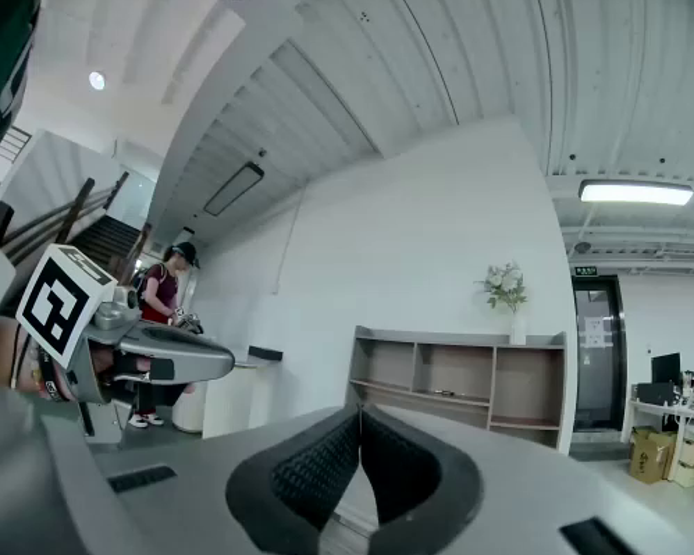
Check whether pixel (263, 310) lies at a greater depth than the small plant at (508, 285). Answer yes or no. Yes
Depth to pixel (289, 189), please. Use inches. Around 105 in.
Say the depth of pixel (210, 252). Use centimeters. Pixel (210, 252) sits about 402 cm away.
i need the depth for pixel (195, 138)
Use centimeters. 201 cm, roughly.
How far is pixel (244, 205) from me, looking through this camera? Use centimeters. That's 300 cm.
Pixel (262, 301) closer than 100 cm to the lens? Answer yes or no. No
